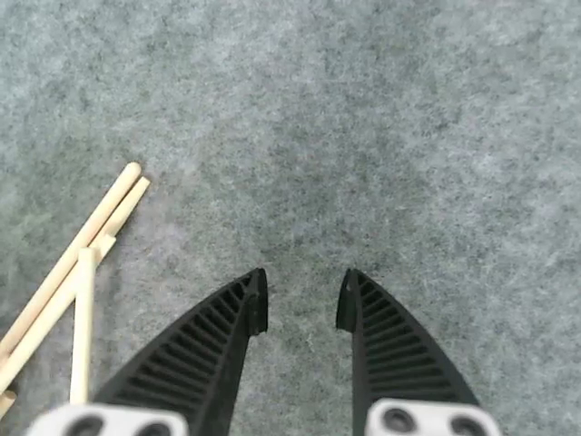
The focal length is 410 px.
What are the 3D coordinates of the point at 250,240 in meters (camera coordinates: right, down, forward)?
(-0.013, 0.010, 0.153)

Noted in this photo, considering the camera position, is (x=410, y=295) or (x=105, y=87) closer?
(x=410, y=295)

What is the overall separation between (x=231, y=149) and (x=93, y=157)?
5.7 cm

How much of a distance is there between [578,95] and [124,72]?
0.554 ft

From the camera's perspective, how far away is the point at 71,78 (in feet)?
0.563

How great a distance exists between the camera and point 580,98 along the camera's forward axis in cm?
14.1

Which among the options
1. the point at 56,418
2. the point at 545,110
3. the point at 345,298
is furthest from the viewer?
the point at 545,110

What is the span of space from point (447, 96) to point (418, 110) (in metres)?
0.011

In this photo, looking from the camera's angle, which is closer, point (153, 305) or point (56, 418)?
point (56, 418)

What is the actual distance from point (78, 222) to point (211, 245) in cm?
5.6

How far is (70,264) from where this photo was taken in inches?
6.34

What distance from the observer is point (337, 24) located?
15.7cm

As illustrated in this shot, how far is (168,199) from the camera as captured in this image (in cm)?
16.0

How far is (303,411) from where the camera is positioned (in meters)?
0.144

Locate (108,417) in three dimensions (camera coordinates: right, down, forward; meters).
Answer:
(-0.030, 0.035, 0.070)

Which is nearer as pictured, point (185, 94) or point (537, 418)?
point (537, 418)

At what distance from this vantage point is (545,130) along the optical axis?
5.60 inches

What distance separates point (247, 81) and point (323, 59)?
0.099 ft

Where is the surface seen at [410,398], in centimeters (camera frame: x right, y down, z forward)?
(2.5, 3.7, 8.3)

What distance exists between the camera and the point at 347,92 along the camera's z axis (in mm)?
154

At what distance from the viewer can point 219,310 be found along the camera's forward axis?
0.351ft

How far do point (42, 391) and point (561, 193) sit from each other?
0.203 meters

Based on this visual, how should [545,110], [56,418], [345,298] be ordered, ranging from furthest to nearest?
[545,110], [345,298], [56,418]
